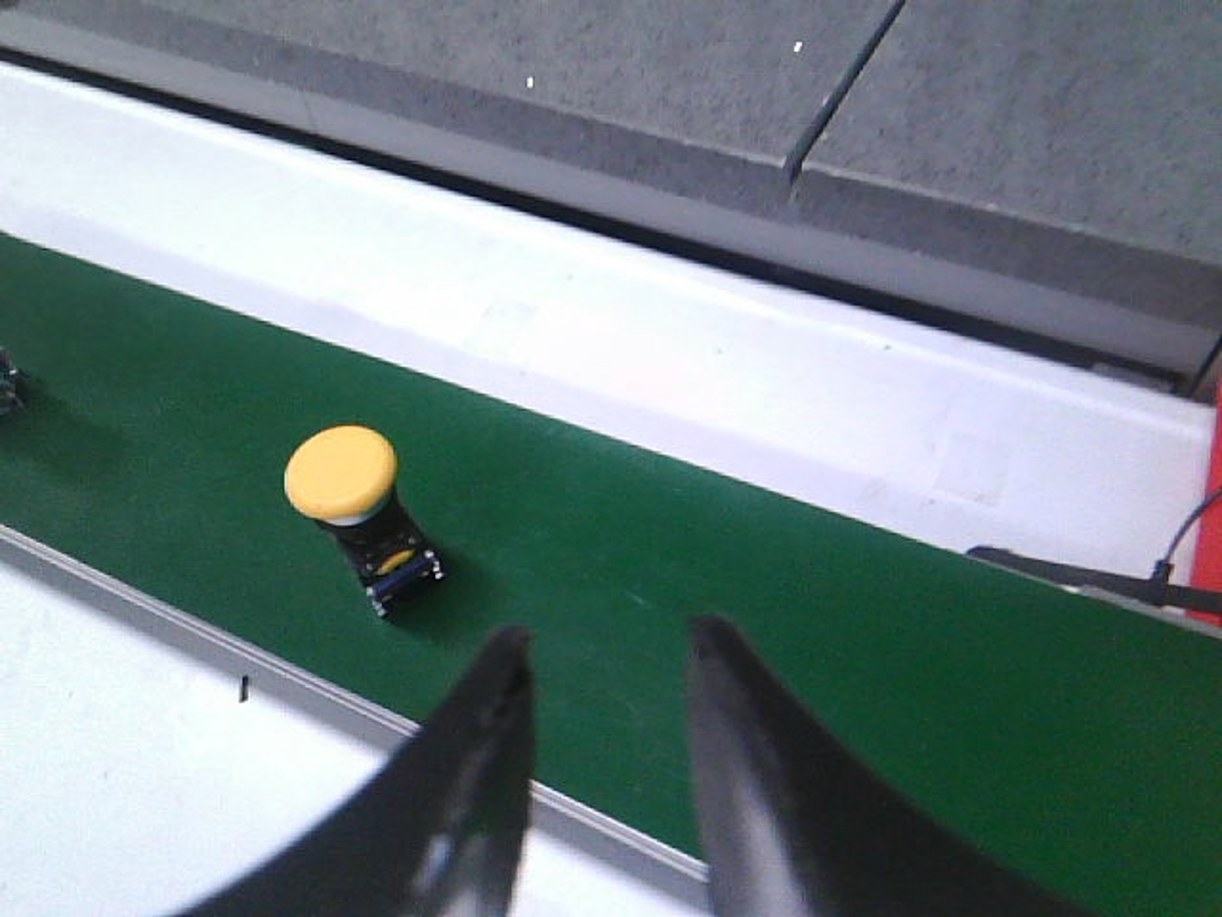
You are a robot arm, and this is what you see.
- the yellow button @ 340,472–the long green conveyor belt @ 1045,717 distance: 25.7 centimeters
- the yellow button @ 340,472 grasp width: 3.7 centimeters
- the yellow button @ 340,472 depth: 32.5 centimeters
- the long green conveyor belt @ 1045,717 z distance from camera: 32.7 centimeters
